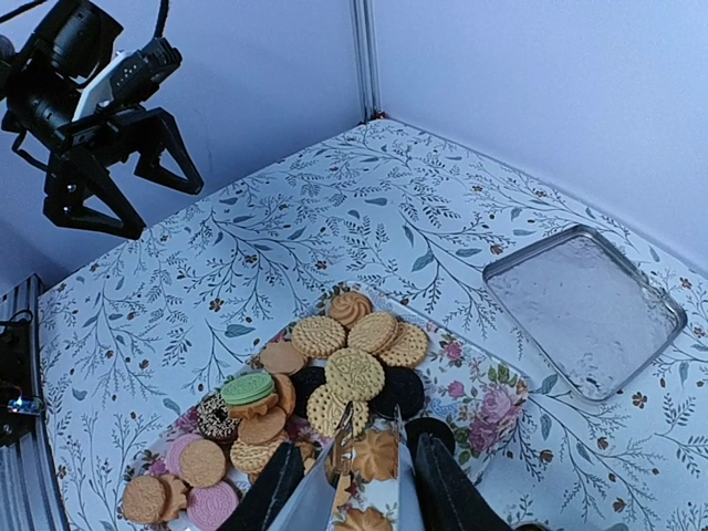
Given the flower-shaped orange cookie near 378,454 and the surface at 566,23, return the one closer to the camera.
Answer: flower-shaped orange cookie near 378,454
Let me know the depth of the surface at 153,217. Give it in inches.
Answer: 22.9
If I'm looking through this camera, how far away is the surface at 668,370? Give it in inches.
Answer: 10.6
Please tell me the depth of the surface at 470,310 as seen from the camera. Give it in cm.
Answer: 35.7
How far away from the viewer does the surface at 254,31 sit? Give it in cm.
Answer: 53.6
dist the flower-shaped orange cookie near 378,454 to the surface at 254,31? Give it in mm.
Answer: 628
